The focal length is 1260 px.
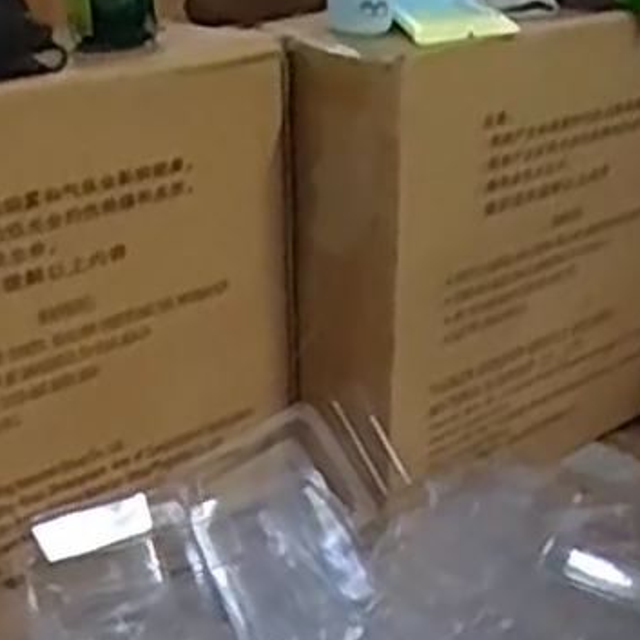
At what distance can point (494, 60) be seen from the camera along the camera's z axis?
2.111 feet

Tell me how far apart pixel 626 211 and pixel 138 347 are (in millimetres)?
326

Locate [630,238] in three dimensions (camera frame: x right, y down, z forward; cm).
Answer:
(19.1, -5.0, 78.9)

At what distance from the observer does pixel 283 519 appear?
609mm

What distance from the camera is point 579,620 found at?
58.1 centimetres

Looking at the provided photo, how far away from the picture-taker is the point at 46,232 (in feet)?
1.840

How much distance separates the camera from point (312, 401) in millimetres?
687

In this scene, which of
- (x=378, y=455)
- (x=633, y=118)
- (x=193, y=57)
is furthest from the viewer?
(x=633, y=118)

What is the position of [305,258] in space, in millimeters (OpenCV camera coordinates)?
(-8, -33, 677)

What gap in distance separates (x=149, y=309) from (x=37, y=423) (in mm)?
80

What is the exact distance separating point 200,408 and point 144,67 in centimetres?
18.3

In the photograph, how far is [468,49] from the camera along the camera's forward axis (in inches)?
24.92

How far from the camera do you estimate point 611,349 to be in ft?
2.696

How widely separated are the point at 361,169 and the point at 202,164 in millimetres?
81

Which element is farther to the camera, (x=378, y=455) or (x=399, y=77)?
(x=378, y=455)

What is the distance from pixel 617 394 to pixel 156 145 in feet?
1.289

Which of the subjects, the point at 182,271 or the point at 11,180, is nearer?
the point at 11,180

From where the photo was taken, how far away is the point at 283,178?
0.655m

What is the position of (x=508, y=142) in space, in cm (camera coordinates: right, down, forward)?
(9.8, -9.2, 66.6)

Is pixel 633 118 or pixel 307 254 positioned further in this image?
pixel 633 118

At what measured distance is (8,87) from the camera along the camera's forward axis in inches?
21.07

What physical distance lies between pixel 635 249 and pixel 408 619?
320 mm

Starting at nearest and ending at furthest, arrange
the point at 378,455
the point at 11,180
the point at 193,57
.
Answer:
the point at 11,180
the point at 193,57
the point at 378,455
